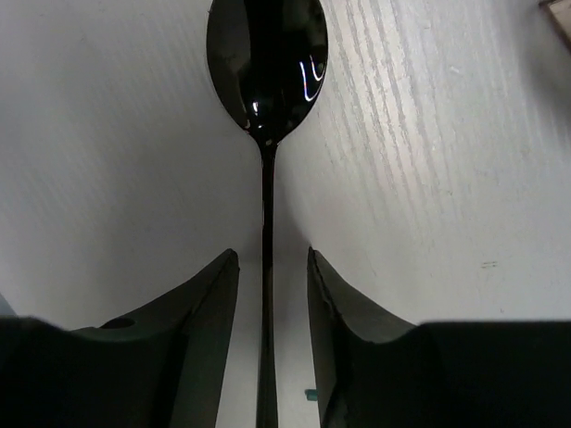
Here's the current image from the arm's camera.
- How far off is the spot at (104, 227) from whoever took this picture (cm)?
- It's 14.7 centimeters away.
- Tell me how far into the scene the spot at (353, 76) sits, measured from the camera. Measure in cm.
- About 12.9 centimeters.
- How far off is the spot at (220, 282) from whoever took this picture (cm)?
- Roughly 10.8 centimeters.
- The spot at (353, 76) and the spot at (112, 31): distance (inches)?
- Around 3.3 inches.
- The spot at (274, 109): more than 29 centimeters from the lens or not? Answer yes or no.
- No
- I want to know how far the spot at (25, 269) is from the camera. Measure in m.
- It's 0.153 meters away.
